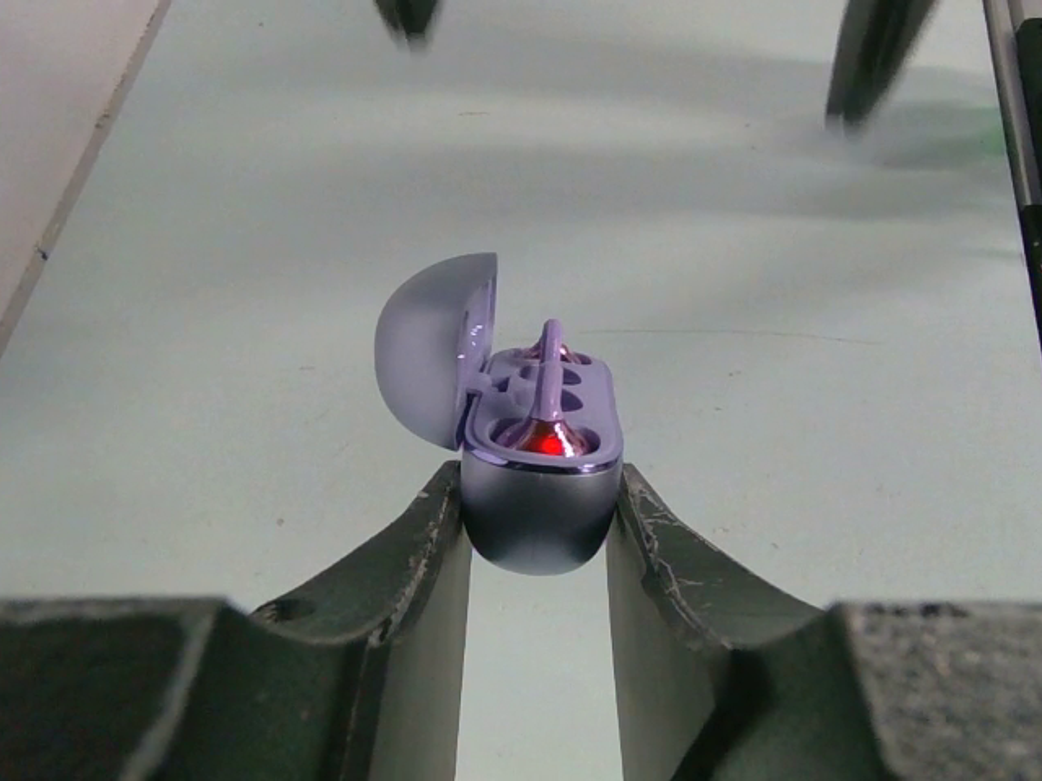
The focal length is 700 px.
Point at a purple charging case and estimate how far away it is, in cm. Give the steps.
Pixel: (459, 391)
Opposite edges: (425, 270), (597, 548)
Size in pixels = sqrt((597 - 425)^2 + (548 - 270)^2) = 327 px
Actual size: about 5.8 cm
Distance from the camera = focal length * actual size / size in pixels = 700 * 5.8 / 327 = 12.4 cm
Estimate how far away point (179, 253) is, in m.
0.527
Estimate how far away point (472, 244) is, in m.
0.499
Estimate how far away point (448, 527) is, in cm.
11.2
